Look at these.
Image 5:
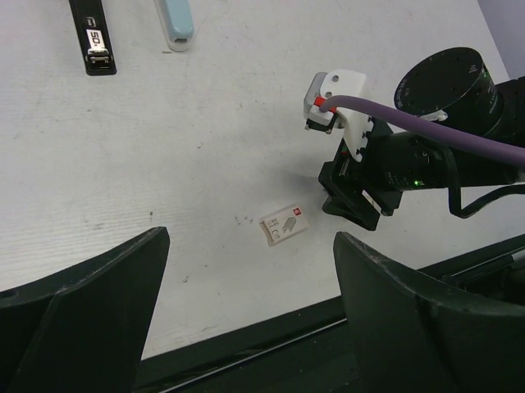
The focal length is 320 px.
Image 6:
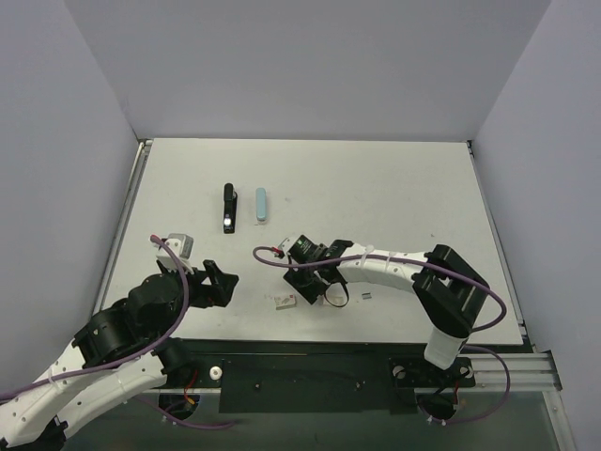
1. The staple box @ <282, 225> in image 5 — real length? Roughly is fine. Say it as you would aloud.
Fifty-three millimetres.
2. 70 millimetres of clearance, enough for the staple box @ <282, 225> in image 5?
Yes.
